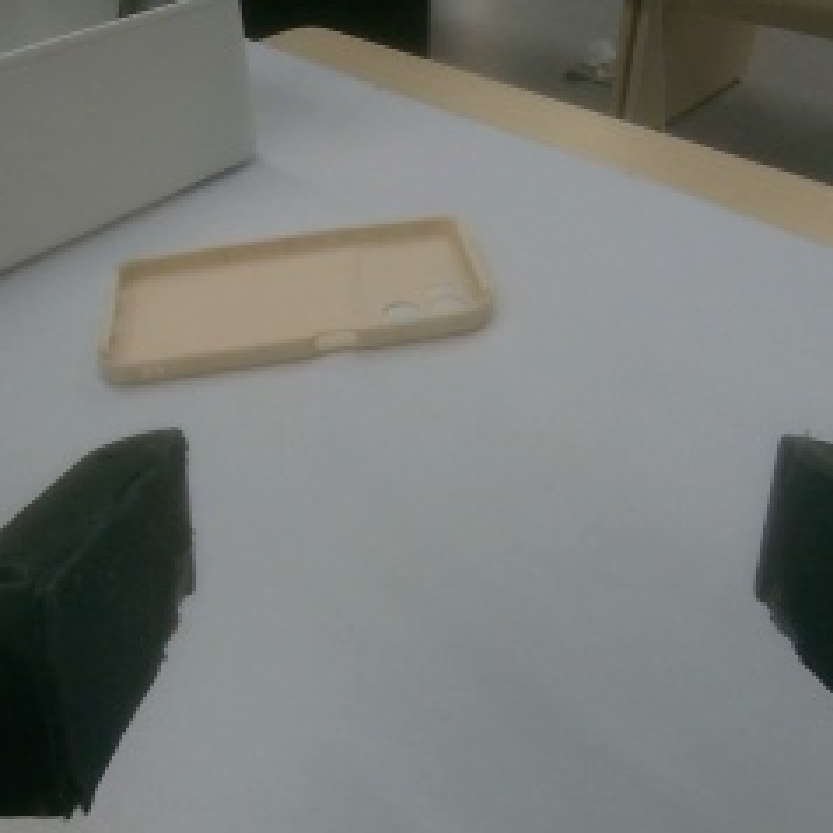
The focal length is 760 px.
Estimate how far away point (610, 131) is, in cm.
49.6
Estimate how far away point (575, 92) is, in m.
2.172
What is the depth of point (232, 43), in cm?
39.7
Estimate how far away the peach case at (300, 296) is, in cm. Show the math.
Actual span: about 17.0 cm
Edges: (106, 327), (480, 269)
Span in the image = sqrt((480 - 106)^2 + (327 - 269)^2) = 378 px
Depth = focal length * actual span / span in the image = 760 * 17.0 / 378 = 34.2 cm
